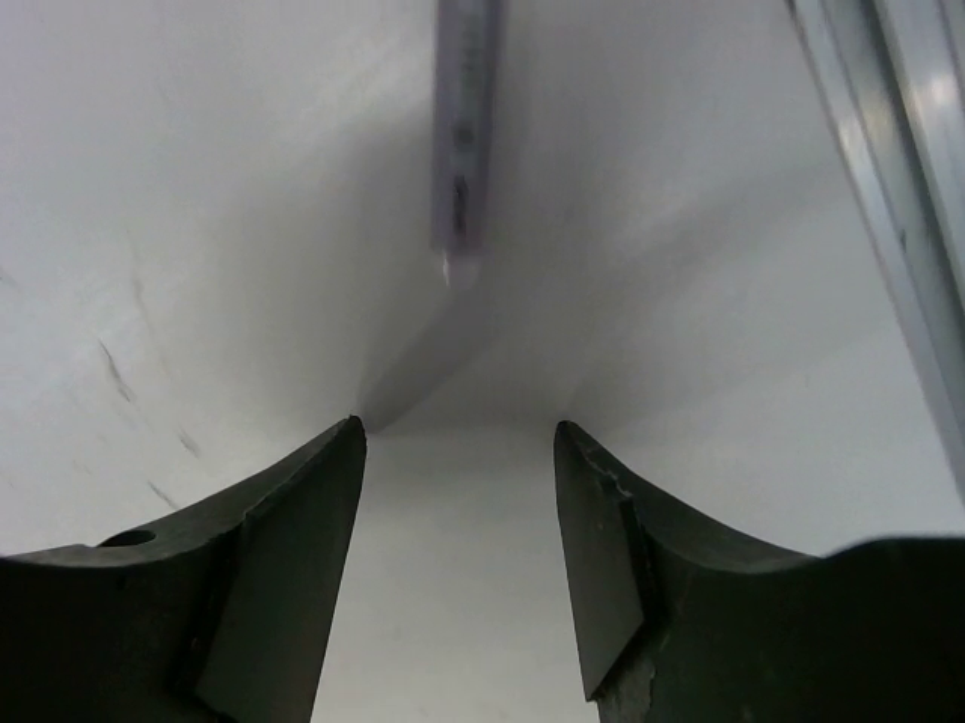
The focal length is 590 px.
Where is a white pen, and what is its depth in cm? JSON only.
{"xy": [468, 41], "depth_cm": 10.6}
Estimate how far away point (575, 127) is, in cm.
11.4
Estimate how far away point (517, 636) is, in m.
0.19
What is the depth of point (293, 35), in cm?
10.7
